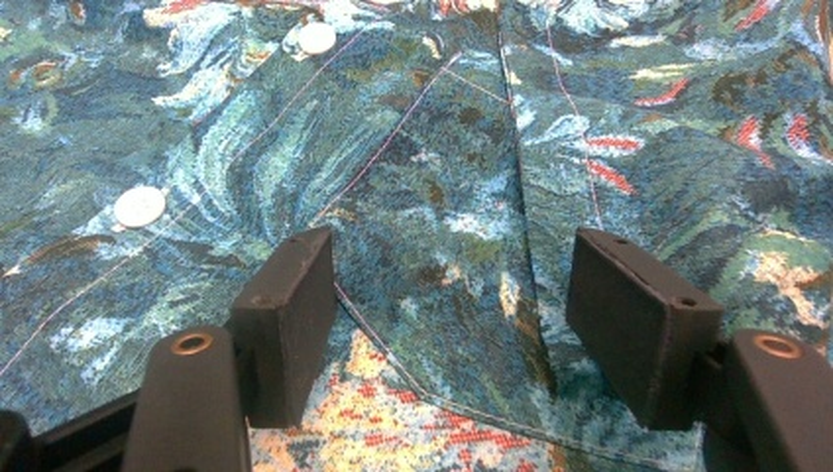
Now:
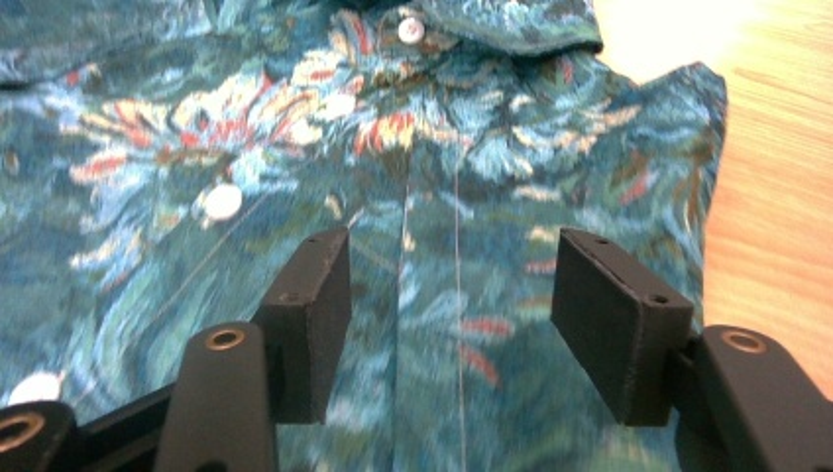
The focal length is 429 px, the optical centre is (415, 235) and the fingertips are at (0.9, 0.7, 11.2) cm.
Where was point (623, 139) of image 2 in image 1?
out of view
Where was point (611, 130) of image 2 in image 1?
out of view
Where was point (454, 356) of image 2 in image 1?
[583, 168]
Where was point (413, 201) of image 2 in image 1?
[509, 50]
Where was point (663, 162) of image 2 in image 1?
out of view
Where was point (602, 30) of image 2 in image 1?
out of view
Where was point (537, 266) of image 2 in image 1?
[648, 101]
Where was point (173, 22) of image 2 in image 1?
out of view
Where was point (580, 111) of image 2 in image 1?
out of view
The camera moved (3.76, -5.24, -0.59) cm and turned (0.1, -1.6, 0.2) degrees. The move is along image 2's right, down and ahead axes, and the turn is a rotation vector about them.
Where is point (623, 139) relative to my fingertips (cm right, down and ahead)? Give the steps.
Match in image 1: out of view, so can't triangulate
Depth by eye ≈ 14.1 cm
Right of the camera = (x - centre x) * depth / focal length = (623 - 415) * 14.1 / 429 = 6.8 cm
Down from the camera = (y - centre y) * depth / focal length = (139 - 235) * 14.1 / 429 = -3.2 cm
Offset = (right, down, depth) - fingertips = (6.8, -3.2, 14.1) - (0.9, 0.7, 11.2) = (5.9, -3.9, 2.9) cm
Between the fingers? no
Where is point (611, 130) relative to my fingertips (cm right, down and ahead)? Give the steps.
Match in image 1: out of view, so can't triangulate
Depth by eye ≈ 14.7 cm
Right of the camera = (x - centre x) * depth / focal length = (611 - 415) * 14.7 / 429 = 6.7 cm
Down from the camera = (y - centre y) * depth / focal length = (130 - 235) * 14.7 / 429 = -3.6 cm
Offset = (right, down, depth) - fingertips = (6.7, -3.6, 14.7) - (0.9, 0.7, 11.2) = (5.8, -4.3, 3.5) cm
Between the fingers? no
